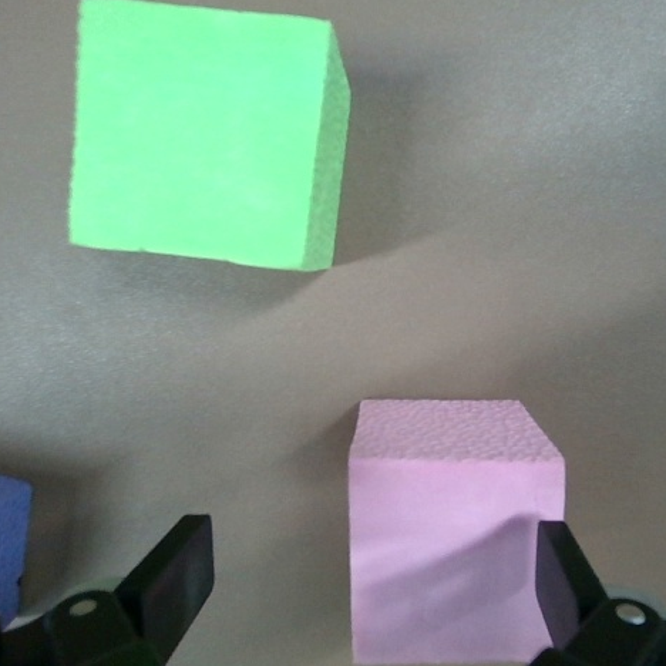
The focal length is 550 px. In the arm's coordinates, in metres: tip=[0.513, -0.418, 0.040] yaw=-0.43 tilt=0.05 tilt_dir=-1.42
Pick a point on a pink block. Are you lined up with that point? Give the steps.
Pink block: at (454, 481)
Where the gripper would land: (375, 547)
Offset right in the picture: about 0.022 m
Offset up in the picture: about 0.026 m
Picture right, in the arm's axes = (cos(yaw), sin(yaw)) = (cos(-0.43), sin(-0.43)) = (0.909, -0.417)
Picture up, in the arm's axes = (-sin(yaw), cos(yaw)) = (0.417, 0.909)
Move = offset right * picture right + offset up * picture up = 0.022 * (0.909, -0.417) + 0.026 * (0.417, 0.909) = (0.031, 0.014) m
Target = tip + move = (0.513, -0.418) + (0.031, 0.014) = (0.544, -0.404) m
Distance to move = sqrt(0.031^2 + 0.014^2) = 0.034 m
Lined up (within 0.02 m)? 0.034 >= 0.02, so no
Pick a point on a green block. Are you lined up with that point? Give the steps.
Green block: at (214, 111)
Where the gripper would land: (375, 547)
Offset right in the picture: about -0.035 m
Offset up in the picture: about 0.122 m
Picture right, in the arm's axes = (cos(yaw), sin(yaw)) = (cos(-0.43), sin(-0.43)) = (0.909, -0.417)
Picture up, in the arm's axes = (-sin(yaw), cos(yaw)) = (0.417, 0.909)
Move = offset right * picture right + offset up * picture up = -0.035 * (0.909, -0.417) + 0.122 * (0.417, 0.909) = (0.019, 0.125) m
Target = tip + move = (0.513, -0.418) + (0.019, 0.125) = (0.532, -0.293) m
Distance to move = sqrt(0.019^2 + 0.125^2) = 0.126 m
Lined up (within 0.02 m)? 0.126 >= 0.02, so no
